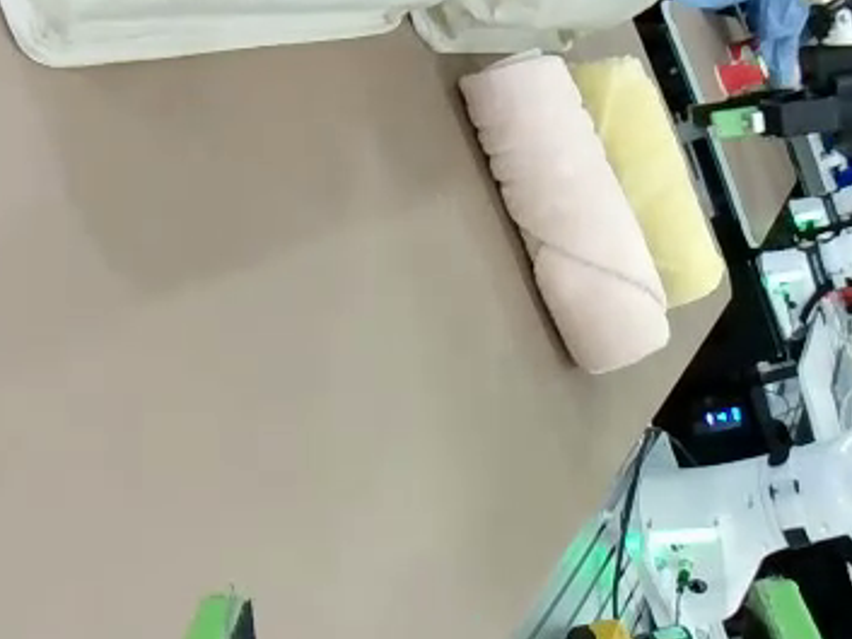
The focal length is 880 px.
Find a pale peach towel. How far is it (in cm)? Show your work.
Position in the image: (599, 283)
Edges: (511, 62), (631, 362)
Span in the image = sqrt((631 - 511)^2 + (362 - 62)^2) = 323 px
Real span: about 20.9 cm
Distance from the camera = focal length * real span / span in the image = 880 * 20.9 / 323 = 56.9 cm
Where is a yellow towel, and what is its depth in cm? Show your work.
Position in the image: (621, 95)
Edges: (607, 62), (706, 295)
Span in the image = sqrt((706 - 607)^2 + (295 - 62)^2) = 253 px
Real span: about 20.8 cm
Distance from the camera = focal length * real span / span in the image = 880 * 20.8 / 253 = 72.3 cm
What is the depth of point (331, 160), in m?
0.419
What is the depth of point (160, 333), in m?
0.302
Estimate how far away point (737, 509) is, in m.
0.933
